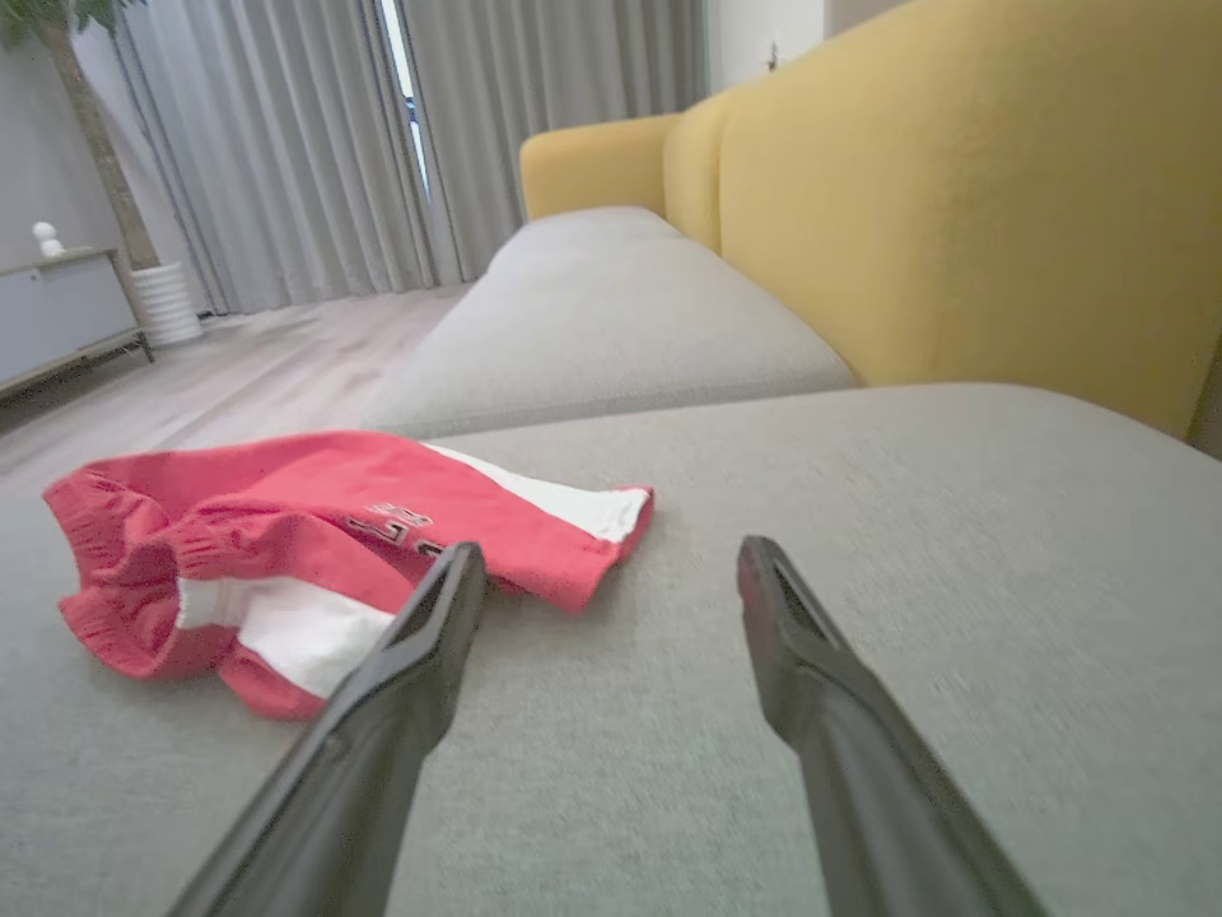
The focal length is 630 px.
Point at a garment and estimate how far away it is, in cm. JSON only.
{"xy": [294, 536], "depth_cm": 24.2}
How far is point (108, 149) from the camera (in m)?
2.682
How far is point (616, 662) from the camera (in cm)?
23.9
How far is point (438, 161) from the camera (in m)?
3.326
